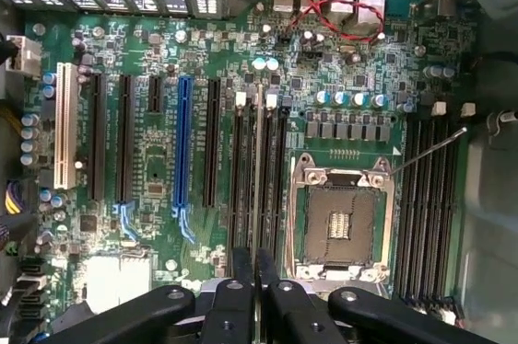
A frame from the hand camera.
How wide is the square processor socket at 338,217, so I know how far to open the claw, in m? 0.049
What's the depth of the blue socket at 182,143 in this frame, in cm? 24.9
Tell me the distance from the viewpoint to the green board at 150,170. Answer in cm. 26.0
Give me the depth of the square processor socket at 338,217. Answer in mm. 263
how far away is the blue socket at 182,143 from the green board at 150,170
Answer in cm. 3.2
